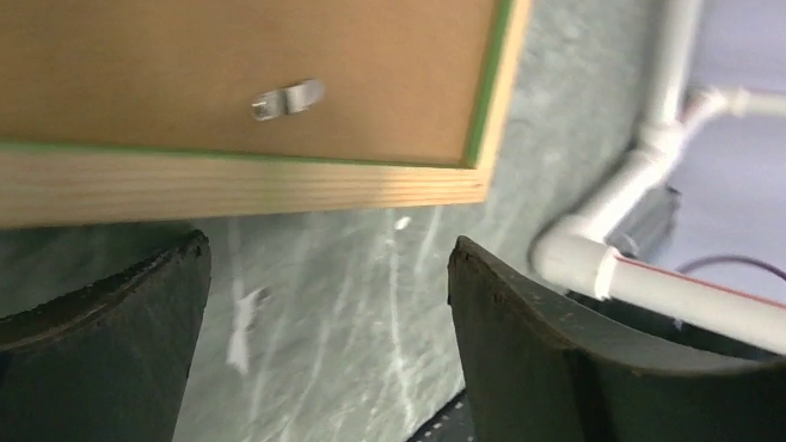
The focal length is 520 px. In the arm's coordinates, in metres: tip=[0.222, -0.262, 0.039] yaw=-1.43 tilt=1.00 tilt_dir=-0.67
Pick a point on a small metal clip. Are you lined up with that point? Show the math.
Small metal clip: at (288, 100)
Where the gripper would land, going straight down: (265, 220)
Offset right in the image ~ -0.001 m
Offset up in the image ~ 0.040 m
Image right, in the arm's axes = (cos(yaw), sin(yaw)) = (cos(-1.43), sin(-1.43)) = (0.140, -0.990)
Image up, in the arm's axes = (-sin(yaw), cos(yaw)) = (0.990, 0.140)
Move = offset right * image right + offset up * image up = -0.001 * (0.140, -0.990) + 0.040 * (0.990, 0.140) = (0.039, 0.007) m
Goal = tip + move = (0.222, -0.262) + (0.039, 0.007) = (0.261, -0.255) m
Length of the move = sqrt(0.039**2 + 0.007**2) = 0.040 m
Lined up (within 0.02 m)? 0.040 >= 0.02, so no
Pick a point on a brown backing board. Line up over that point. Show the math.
Brown backing board: at (91, 18)
Where the gripper would land, going straight down: (265, 220)
Offset right in the image ~ -0.053 m
Offset up in the image ~ 0.060 m
Image right, in the arm's axes = (cos(yaw), sin(yaw)) = (cos(-1.43), sin(-1.43)) = (0.140, -0.990)
Image up, in the arm's axes = (-sin(yaw), cos(yaw)) = (0.990, 0.140)
Move = offset right * image right + offset up * image up = -0.053 * (0.140, -0.990) + 0.060 * (0.990, 0.140) = (0.052, 0.061) m
Goal = tip + move = (0.222, -0.262) + (0.052, 0.061) = (0.274, -0.201) m
Length of the move = sqrt(0.052**2 + 0.061**2) = 0.080 m
Lined up to begin with (within 0.02 m)? 0.080 >= 0.02, so no
